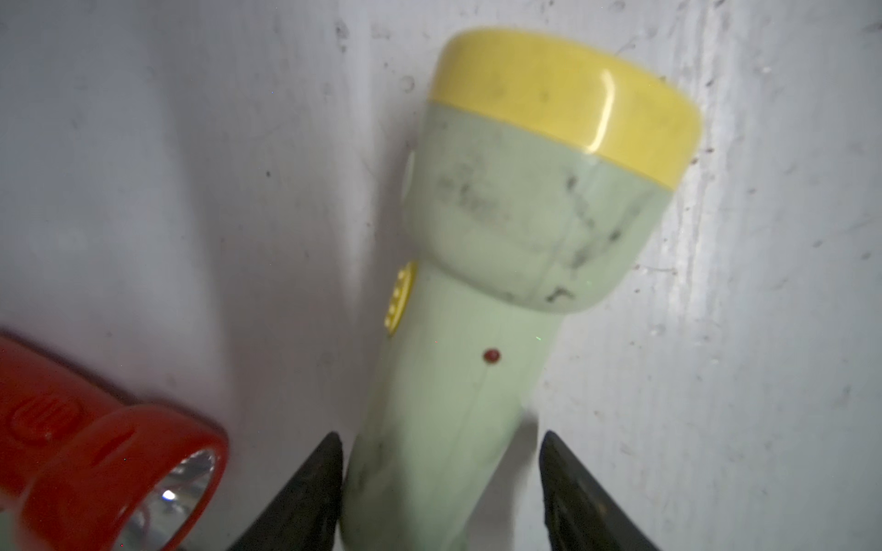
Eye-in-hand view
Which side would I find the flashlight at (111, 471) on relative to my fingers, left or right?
left

